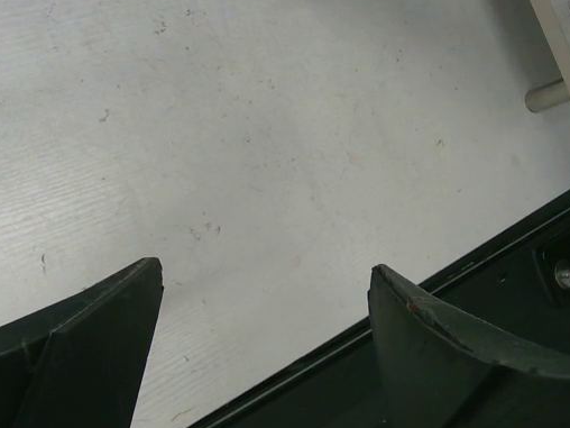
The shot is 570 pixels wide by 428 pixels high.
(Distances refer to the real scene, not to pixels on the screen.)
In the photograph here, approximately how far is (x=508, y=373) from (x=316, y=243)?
0.950 ft

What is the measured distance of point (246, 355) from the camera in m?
0.317

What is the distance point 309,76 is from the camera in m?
0.364

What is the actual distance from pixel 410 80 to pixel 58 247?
32.4 centimetres

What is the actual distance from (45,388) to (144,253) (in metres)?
0.227

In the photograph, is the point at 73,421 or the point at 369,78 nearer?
the point at 73,421

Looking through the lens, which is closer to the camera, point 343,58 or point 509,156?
point 343,58

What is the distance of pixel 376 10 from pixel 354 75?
7.1 centimetres

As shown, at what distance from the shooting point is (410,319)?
10.2 centimetres

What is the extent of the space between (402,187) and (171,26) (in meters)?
0.229

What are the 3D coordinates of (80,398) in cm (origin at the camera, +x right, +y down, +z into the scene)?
(-4.2, 3.8, 8.9)

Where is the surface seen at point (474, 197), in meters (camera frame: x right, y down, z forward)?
(0.181, -0.016, 0.425)

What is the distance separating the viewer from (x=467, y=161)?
0.426 metres

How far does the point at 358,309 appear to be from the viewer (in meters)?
0.359

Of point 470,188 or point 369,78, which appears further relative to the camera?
point 470,188

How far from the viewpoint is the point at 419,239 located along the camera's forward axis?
0.392 metres

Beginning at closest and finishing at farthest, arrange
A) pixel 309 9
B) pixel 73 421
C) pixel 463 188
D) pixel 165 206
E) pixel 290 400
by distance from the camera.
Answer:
pixel 73 421 → pixel 165 206 → pixel 290 400 → pixel 309 9 → pixel 463 188

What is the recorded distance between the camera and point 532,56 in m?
0.483

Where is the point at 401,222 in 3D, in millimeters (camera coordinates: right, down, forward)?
(101, 8, 386)

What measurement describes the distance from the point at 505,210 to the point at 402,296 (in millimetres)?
382

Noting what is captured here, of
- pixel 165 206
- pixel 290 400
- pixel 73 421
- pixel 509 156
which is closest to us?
pixel 73 421

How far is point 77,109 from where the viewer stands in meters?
0.289

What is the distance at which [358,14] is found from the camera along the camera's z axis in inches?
15.44
